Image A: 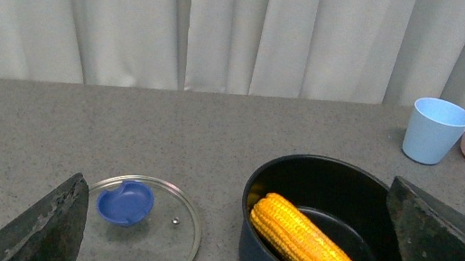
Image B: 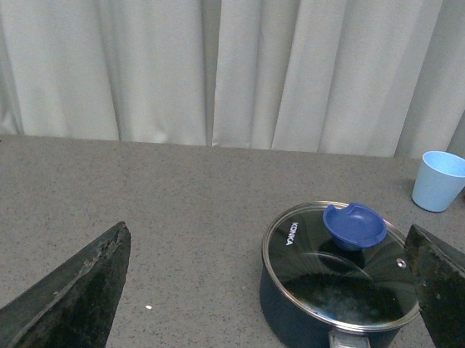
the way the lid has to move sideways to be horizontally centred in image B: left.
